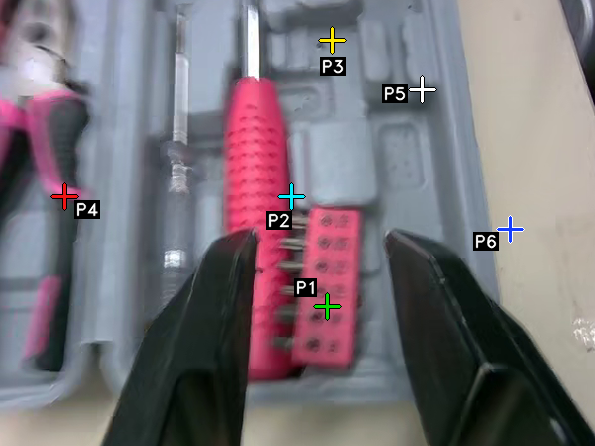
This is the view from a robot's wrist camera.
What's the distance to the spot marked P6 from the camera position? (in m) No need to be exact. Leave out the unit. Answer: 0.13
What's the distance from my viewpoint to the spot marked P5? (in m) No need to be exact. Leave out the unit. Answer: 0.13
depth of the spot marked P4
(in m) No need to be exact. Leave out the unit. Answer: 0.13
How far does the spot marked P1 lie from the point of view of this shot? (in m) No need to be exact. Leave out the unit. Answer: 0.11
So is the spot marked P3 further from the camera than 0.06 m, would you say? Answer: yes
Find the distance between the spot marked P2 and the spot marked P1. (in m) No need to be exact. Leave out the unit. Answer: 0.04
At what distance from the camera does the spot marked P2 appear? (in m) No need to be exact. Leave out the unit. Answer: 0.13
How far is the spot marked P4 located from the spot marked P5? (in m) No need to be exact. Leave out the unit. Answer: 0.13
